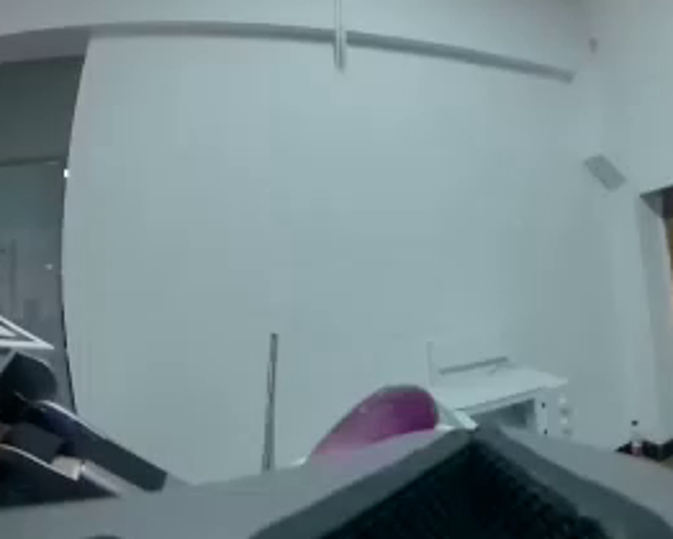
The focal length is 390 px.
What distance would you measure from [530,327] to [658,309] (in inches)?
28.10

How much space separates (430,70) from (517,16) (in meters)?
0.644

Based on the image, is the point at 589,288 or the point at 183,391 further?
the point at 589,288

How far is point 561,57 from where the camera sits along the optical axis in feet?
5.306

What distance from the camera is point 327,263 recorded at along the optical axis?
147.9 cm

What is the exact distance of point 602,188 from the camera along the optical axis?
5.379 ft

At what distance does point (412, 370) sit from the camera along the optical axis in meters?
1.480

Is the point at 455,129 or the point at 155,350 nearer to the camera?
the point at 155,350

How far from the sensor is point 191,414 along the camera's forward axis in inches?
54.99

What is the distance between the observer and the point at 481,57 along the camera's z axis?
1591mm

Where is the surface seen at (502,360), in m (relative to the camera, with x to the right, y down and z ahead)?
(0.663, 0.395, 1.490)

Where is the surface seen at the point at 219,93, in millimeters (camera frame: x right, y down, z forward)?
(-481, -660, 1477)

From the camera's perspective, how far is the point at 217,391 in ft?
4.631

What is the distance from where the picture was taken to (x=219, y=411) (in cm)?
140.6

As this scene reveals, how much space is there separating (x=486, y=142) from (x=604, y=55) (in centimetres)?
98.1

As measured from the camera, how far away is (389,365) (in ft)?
4.832

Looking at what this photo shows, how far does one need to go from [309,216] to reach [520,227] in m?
0.908

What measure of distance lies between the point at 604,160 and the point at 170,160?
1.903 m

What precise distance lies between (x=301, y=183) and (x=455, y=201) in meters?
0.627

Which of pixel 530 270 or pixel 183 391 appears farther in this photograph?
pixel 530 270

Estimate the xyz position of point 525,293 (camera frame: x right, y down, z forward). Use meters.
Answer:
(0.808, 0.120, 1.549)
